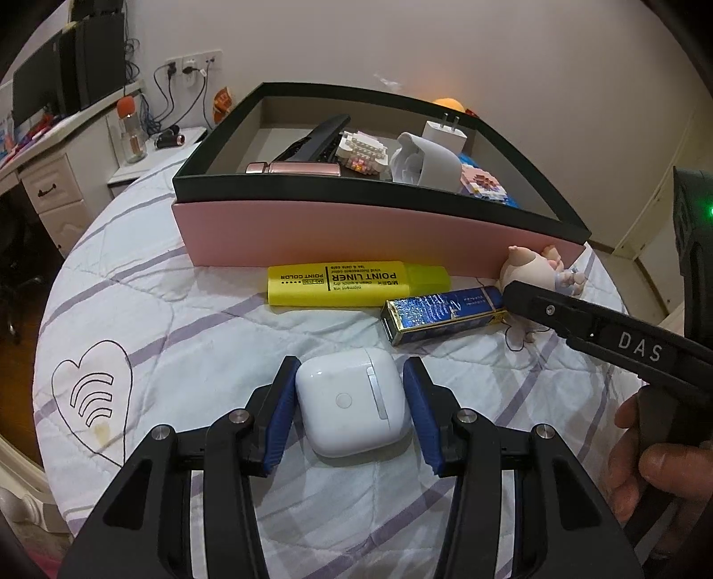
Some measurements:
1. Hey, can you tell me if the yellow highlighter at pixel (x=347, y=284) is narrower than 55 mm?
Yes
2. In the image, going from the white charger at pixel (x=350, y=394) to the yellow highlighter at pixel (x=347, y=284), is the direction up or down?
Up
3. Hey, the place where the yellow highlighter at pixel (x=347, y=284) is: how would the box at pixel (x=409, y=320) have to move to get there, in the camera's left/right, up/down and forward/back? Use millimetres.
31 mm left / 18 mm up / 6 mm forward
